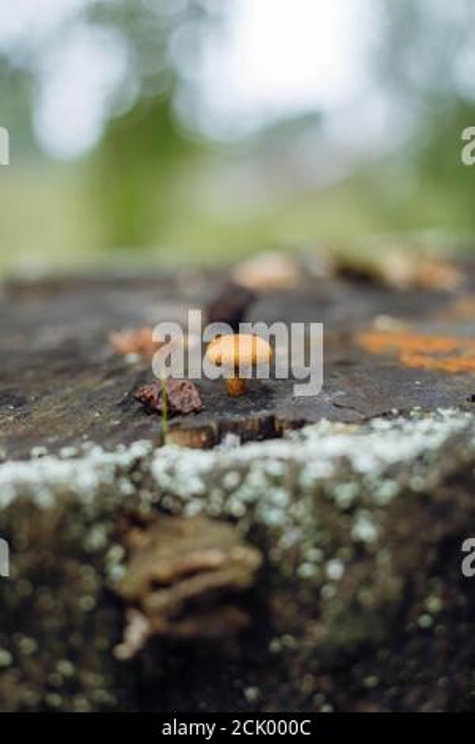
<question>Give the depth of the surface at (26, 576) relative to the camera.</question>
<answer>approximately 0.216 meters</answer>
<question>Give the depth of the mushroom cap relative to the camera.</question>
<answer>approximately 0.237 meters</answer>
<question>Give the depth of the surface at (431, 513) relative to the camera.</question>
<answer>approximately 0.217 meters</answer>
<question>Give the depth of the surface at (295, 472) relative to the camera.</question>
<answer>approximately 0.214 meters</answer>
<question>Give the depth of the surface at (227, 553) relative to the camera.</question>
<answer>approximately 0.208 meters</answer>
